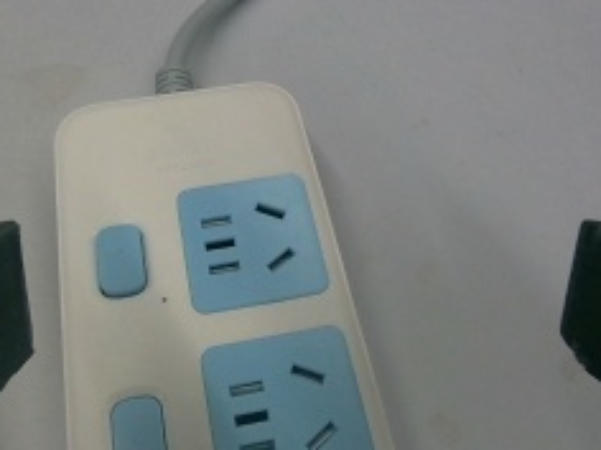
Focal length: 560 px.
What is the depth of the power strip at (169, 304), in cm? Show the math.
Physical size ≈ 6.9 cm
Endpoints: (61, 309), (349, 296)
Size in the image = √((349 - 61)² + (309 - 296)²) = 288 px
Depth = focal length × physical size / size in the image = 560 × 6.9 / 288 = 13.4 cm
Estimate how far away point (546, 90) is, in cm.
19.9
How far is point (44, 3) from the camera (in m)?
0.21
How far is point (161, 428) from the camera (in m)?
0.12
